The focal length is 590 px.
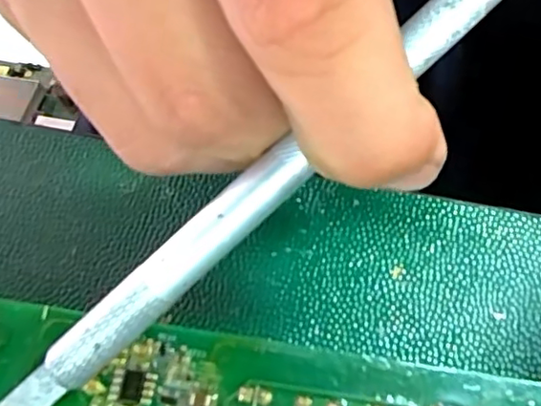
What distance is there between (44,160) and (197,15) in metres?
0.116

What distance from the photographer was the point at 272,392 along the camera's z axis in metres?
0.106

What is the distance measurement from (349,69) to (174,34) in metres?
0.025

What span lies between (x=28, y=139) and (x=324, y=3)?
0.139 meters

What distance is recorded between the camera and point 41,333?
4.29 inches

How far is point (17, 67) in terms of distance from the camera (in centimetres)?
90.4

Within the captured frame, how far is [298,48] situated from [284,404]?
6.2 centimetres

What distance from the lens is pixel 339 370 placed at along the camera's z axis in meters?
0.106

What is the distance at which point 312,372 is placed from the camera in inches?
4.19

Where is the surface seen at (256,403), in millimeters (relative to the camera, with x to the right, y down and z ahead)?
(-2, 33, 105)

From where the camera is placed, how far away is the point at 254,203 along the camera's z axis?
9.2 centimetres

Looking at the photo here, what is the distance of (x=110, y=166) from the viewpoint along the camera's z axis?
0.578 feet

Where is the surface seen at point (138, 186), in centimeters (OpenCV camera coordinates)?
(-3.7, -0.6, 17.4)

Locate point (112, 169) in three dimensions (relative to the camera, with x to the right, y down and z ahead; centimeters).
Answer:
(-4.5, -1.1, 17.6)

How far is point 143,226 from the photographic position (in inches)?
6.67

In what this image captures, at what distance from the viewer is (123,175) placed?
17.5 cm
